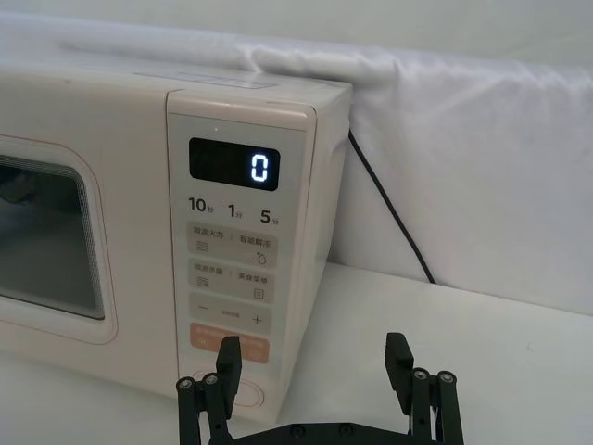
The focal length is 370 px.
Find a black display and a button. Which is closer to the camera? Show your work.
Black display: pixel (233, 164), depth ~ 20.3 cm
Button: pixel (252, 396), depth ~ 27.4 cm
Compare the depths: 20.3 < 27.4
Answer: black display
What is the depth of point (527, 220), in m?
0.455
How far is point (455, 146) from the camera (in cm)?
44.2
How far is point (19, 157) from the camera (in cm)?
23.3
